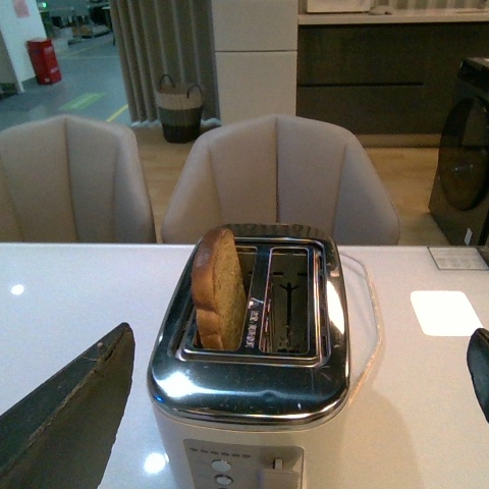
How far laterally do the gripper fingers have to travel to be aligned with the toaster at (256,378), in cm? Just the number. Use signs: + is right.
-1.6

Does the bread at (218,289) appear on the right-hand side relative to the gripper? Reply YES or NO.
NO

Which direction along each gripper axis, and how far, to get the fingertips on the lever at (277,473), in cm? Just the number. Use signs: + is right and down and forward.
[-0.1, 20.0, 8.6]

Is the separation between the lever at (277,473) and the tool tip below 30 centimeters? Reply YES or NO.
YES

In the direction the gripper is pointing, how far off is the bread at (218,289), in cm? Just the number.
19.2

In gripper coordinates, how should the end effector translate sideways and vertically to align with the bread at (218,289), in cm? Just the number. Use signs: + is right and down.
[-4.8, 12.3]

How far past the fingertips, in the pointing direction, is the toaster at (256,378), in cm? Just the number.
12.2

